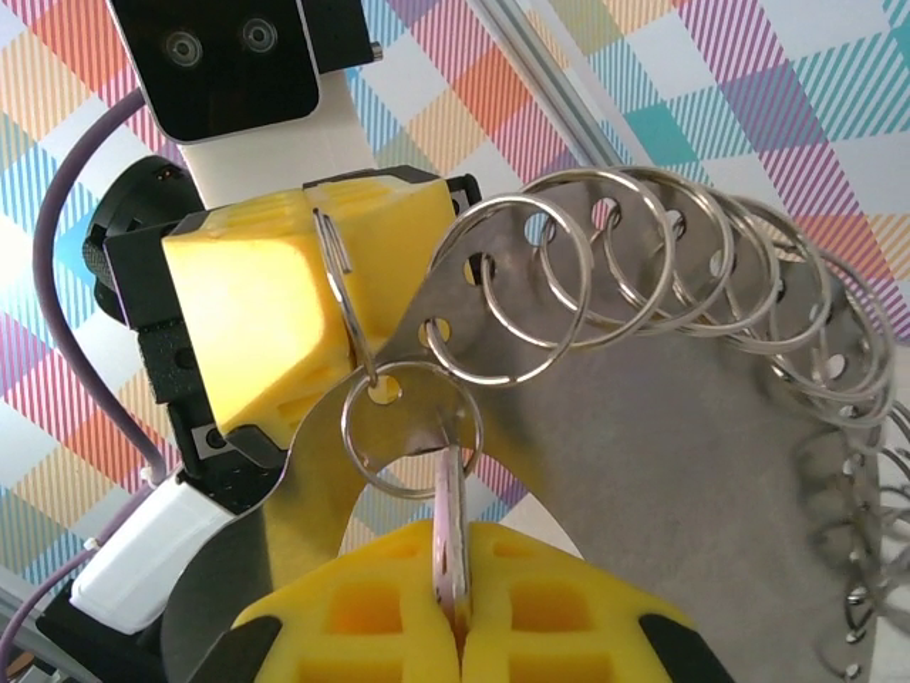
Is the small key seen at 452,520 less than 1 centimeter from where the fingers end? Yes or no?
No
